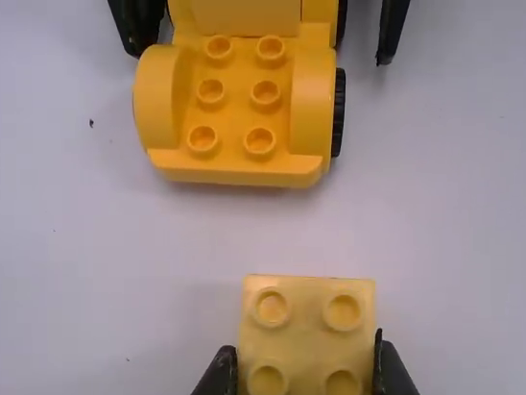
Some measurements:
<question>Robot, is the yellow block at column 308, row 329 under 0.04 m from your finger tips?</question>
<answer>yes</answer>
